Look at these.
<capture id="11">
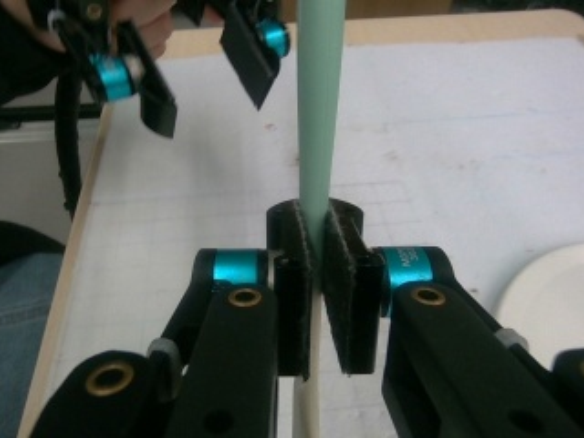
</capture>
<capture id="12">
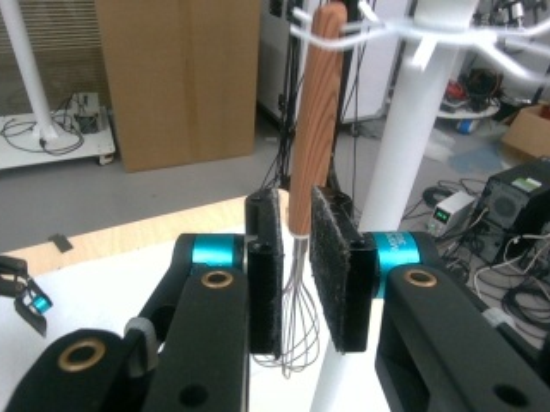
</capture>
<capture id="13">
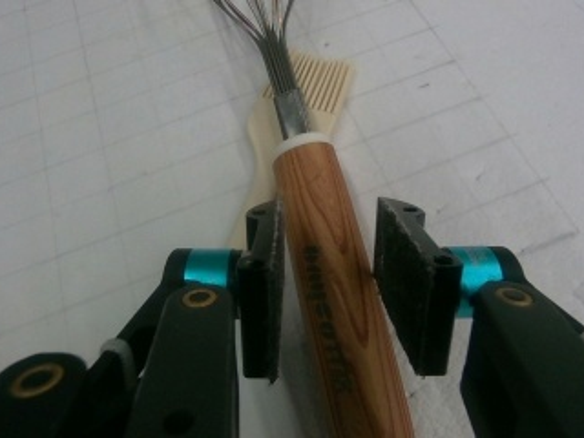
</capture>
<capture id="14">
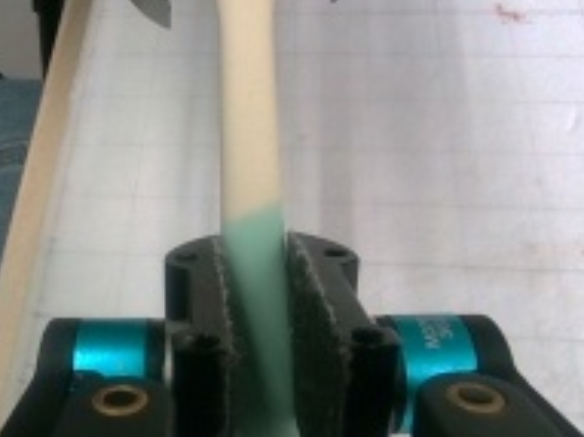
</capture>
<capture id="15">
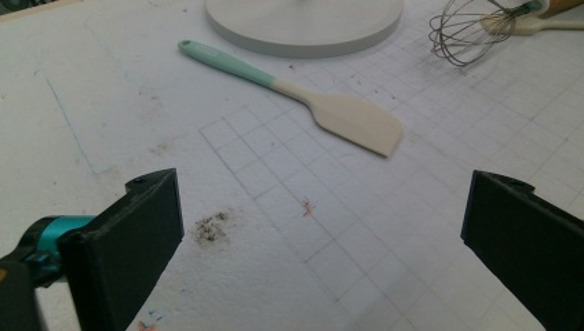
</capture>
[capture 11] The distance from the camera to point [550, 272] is 255 mm.
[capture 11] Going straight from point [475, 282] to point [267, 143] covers 190 mm.
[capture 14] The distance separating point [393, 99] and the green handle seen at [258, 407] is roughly 154 mm.
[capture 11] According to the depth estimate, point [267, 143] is 338 mm from the camera.
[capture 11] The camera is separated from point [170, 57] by 425 mm.
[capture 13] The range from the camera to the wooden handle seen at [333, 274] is 96 mm.
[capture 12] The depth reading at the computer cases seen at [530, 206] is 1411 mm.
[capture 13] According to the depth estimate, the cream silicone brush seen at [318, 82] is 153 mm from the camera.
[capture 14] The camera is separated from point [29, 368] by 169 mm.
